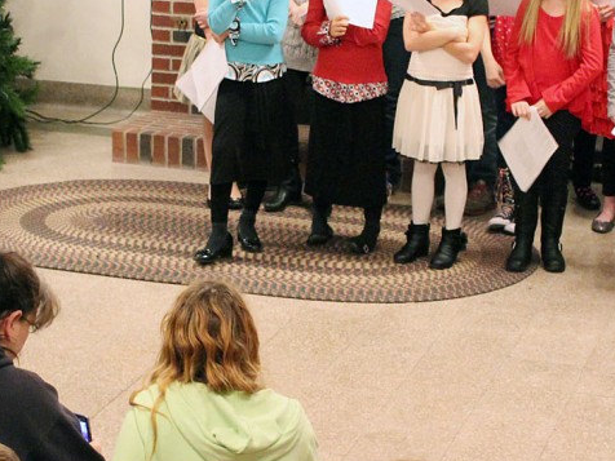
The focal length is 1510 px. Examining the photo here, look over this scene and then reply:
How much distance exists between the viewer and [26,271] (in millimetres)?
3278

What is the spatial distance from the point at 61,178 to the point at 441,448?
3.46 metres

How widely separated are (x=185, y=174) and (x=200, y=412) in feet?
13.8

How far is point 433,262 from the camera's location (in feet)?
19.3

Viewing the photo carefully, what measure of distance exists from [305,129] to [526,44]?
1.78 m

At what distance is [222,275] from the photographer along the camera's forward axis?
18.5 feet

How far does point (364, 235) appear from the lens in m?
6.03

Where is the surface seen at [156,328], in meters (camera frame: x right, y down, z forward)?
(-0.51, 0.33, 5.10)

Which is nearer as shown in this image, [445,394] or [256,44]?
[445,394]

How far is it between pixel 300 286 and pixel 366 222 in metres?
0.55

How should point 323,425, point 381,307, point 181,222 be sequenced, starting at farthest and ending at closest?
point 181,222, point 381,307, point 323,425

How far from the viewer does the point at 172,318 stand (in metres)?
3.13

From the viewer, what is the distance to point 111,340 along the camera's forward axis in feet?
16.4

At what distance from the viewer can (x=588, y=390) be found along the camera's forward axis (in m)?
4.67

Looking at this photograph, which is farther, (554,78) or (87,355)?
(554,78)

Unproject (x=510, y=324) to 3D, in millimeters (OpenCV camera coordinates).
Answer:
(713, 330, 5281)

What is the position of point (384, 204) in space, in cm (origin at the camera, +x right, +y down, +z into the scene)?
(32, -11, 626)

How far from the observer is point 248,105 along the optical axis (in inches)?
225

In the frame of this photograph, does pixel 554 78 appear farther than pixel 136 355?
Yes

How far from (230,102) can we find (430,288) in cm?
103

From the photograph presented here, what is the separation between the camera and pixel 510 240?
6339 millimetres

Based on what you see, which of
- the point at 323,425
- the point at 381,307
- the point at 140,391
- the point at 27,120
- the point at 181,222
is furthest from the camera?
the point at 27,120

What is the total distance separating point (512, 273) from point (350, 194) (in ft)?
2.30
